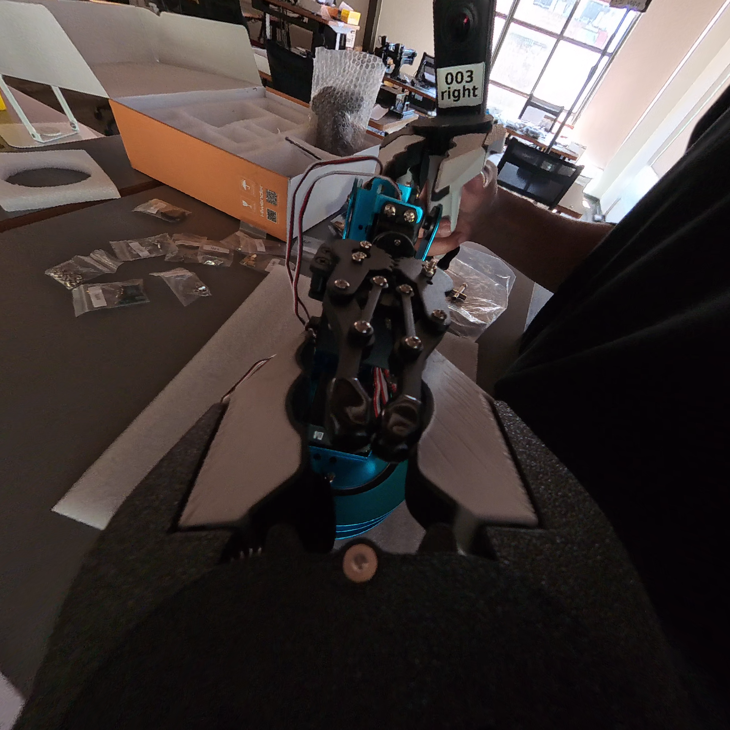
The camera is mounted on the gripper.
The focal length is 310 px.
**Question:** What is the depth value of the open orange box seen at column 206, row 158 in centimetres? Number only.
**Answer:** 40.7

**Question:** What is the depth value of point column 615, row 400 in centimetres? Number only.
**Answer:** 22.9

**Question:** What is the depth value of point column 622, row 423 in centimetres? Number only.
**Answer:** 22.1

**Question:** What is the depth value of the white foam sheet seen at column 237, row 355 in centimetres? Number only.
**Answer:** 30.5

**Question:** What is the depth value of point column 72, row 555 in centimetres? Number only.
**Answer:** 19.0

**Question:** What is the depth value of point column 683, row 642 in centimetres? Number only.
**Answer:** 16.6

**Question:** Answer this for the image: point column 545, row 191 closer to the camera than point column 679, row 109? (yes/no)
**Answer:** Yes.

